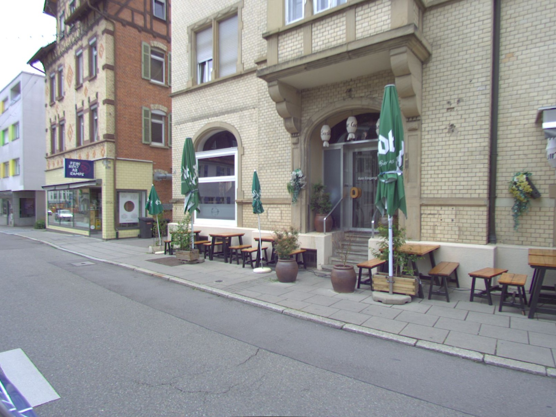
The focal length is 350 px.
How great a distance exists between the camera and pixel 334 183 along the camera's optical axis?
9098mm

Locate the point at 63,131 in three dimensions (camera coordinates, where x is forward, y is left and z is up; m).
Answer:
(21.53, 13.52, 4.69)

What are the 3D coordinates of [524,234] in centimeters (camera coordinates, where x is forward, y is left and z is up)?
(640, -450, -46)

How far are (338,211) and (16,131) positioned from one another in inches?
1320

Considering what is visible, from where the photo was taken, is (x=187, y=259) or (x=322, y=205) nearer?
(x=322, y=205)

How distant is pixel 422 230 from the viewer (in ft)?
22.8

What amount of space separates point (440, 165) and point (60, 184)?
22070 mm

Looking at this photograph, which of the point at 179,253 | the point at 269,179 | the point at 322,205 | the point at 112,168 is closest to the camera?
the point at 322,205

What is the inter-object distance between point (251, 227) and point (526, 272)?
6.70 meters

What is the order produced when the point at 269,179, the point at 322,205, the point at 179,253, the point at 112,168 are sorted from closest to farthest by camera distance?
the point at 322,205, the point at 269,179, the point at 179,253, the point at 112,168

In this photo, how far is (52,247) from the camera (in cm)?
1521

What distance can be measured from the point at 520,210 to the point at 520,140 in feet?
4.11

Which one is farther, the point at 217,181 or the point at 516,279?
the point at 217,181

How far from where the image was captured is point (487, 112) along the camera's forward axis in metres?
6.39

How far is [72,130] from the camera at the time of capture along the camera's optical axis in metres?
19.9

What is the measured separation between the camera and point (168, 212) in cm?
1260

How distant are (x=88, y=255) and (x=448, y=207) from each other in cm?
1189

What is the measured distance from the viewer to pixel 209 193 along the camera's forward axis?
535 inches

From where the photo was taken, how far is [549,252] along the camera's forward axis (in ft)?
20.2

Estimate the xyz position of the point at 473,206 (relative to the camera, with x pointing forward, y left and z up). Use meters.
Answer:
(6.52, -3.63, 0.04)

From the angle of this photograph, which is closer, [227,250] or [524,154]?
[524,154]

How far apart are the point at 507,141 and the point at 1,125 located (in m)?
41.7

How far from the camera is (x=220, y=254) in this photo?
37.4ft
